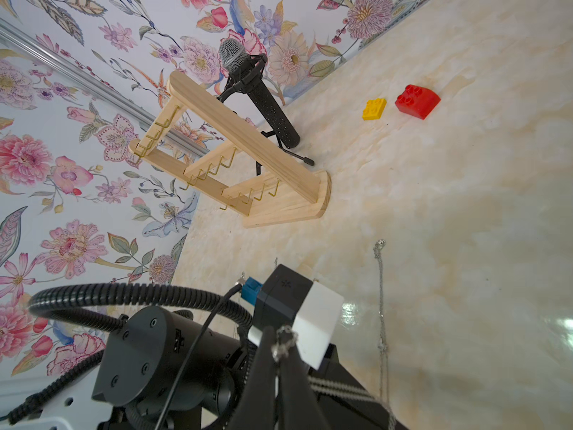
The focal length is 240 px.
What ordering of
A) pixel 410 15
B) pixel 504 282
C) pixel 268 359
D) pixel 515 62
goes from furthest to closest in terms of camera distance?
pixel 410 15, pixel 515 62, pixel 504 282, pixel 268 359

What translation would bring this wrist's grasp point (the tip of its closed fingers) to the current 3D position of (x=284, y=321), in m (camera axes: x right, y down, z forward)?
(0.002, 0.007, 0.035)

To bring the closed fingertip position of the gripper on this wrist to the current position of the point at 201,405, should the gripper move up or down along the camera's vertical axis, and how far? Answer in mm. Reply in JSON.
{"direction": "down", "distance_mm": 77}

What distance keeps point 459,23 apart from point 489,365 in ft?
1.379

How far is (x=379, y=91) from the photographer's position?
1.396 ft

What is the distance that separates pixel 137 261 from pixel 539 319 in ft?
2.960

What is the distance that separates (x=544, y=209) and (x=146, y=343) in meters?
0.343

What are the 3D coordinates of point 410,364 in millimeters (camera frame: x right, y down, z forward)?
(125, 142, 256)

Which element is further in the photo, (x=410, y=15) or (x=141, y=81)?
(x=141, y=81)

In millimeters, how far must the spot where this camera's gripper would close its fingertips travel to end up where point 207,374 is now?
106

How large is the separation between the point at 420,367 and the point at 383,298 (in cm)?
7.0

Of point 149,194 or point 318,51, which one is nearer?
point 318,51

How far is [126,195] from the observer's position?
0.783 m

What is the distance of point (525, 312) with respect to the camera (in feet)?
0.698

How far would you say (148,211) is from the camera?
0.823m

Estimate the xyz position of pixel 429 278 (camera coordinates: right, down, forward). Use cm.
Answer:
(15.5, 6.3, 27.1)

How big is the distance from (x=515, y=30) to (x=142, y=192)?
3.129 ft

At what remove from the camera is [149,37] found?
0.597 m

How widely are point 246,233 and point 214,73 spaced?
43.3 cm

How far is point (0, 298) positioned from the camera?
1.831 ft

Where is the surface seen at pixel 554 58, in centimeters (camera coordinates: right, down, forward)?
(28.4, -15.5, 26.0)

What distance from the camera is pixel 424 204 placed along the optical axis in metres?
0.303

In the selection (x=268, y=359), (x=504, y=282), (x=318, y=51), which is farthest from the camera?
(x=318, y=51)

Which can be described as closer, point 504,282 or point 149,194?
point 504,282

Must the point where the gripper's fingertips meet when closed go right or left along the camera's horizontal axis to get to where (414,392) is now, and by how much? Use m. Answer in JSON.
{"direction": "right", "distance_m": 0.128}

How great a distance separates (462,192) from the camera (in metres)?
0.278

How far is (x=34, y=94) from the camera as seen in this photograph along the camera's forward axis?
65.4 cm
